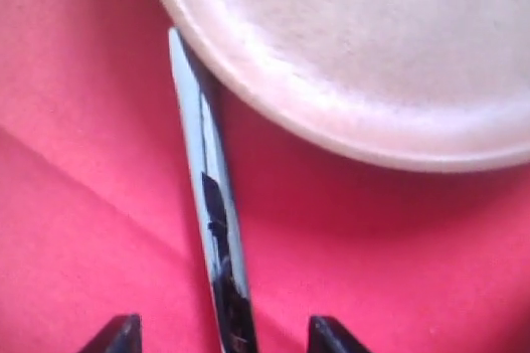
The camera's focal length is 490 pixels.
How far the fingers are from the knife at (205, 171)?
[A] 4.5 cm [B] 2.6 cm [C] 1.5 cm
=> A
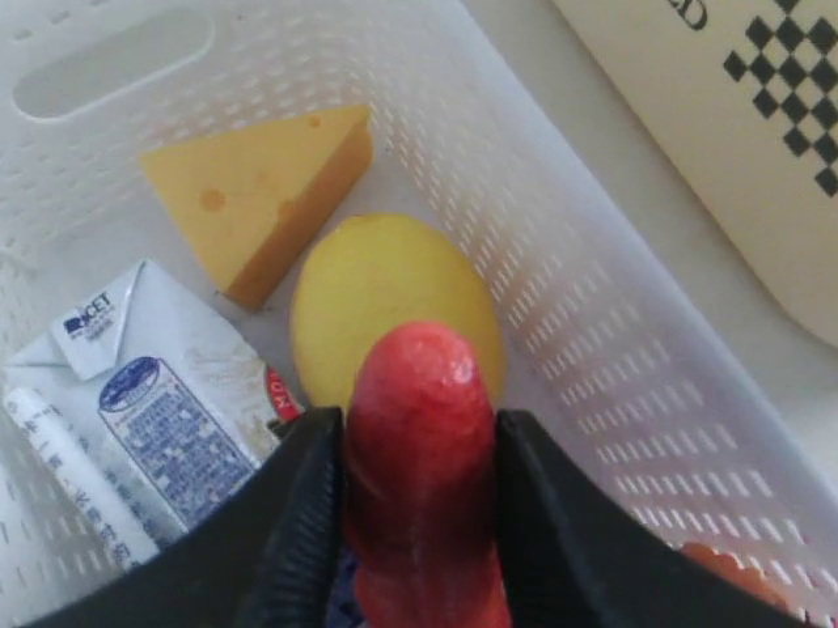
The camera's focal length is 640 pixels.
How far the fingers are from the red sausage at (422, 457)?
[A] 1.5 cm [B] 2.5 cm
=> B
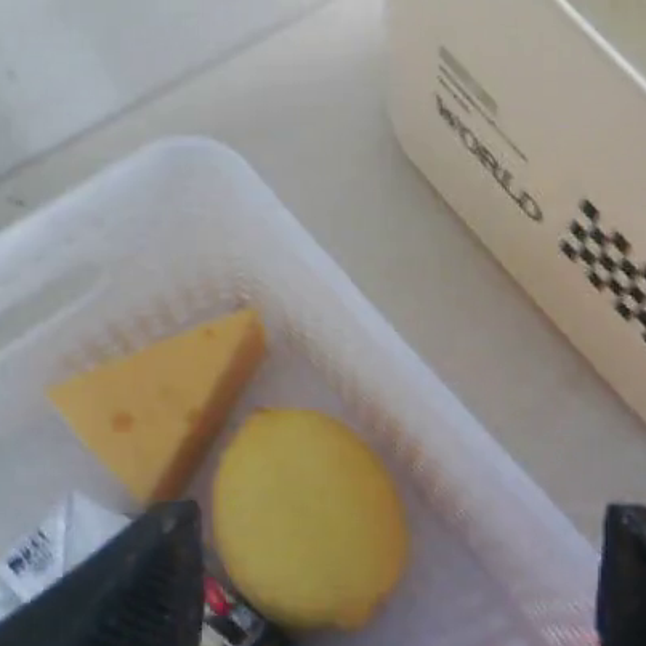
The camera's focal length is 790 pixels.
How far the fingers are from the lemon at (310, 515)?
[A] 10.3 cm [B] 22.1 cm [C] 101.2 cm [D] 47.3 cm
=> A
